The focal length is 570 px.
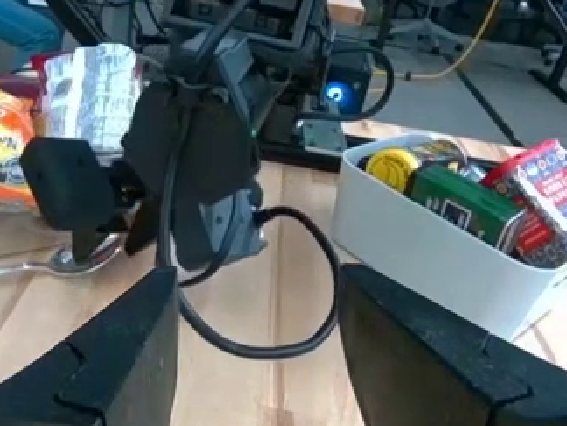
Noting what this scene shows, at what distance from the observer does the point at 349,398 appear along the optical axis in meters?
0.389

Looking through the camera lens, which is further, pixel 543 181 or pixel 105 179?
pixel 543 181

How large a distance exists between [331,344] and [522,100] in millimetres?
4064

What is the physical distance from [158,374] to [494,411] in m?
0.044

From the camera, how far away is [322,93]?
70.3 centimetres

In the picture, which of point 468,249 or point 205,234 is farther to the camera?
point 468,249

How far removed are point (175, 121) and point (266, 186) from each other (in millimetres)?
348

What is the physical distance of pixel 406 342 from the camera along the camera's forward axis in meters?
0.086

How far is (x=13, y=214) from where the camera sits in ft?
1.463

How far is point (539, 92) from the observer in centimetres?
435.9

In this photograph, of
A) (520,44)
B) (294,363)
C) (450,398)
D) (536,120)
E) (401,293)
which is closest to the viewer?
(450,398)

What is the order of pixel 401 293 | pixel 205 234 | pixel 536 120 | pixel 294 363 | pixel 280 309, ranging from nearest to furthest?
pixel 401 293 → pixel 205 234 → pixel 294 363 → pixel 280 309 → pixel 536 120

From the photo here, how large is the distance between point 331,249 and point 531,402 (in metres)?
0.450

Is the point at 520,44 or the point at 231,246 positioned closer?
the point at 231,246

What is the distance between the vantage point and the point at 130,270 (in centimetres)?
44.5

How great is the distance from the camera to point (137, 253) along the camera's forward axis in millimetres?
462

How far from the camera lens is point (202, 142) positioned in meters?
0.264

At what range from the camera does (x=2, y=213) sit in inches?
17.29

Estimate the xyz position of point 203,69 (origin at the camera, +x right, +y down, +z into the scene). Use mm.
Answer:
(-36, -63, 249)

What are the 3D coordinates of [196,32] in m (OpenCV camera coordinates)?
(-0.045, -0.093, 0.289)

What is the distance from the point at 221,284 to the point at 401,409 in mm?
375

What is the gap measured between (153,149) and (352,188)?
258mm

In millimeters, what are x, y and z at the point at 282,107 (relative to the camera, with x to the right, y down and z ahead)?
(-3, -120, 653)
